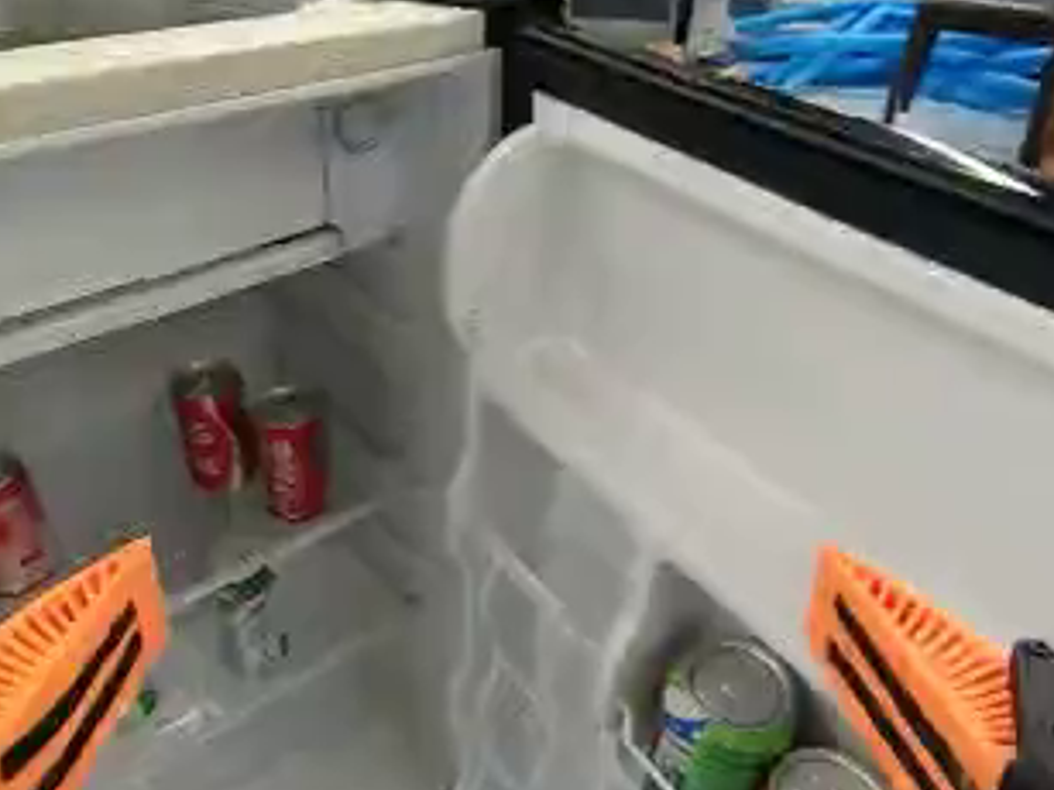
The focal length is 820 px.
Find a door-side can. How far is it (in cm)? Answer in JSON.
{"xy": [732, 695], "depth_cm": 40.4}
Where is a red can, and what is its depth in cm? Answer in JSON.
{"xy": [290, 420], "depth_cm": 62.9}
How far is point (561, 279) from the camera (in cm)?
45.5
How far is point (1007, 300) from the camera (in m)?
0.27
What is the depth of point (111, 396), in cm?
79.6
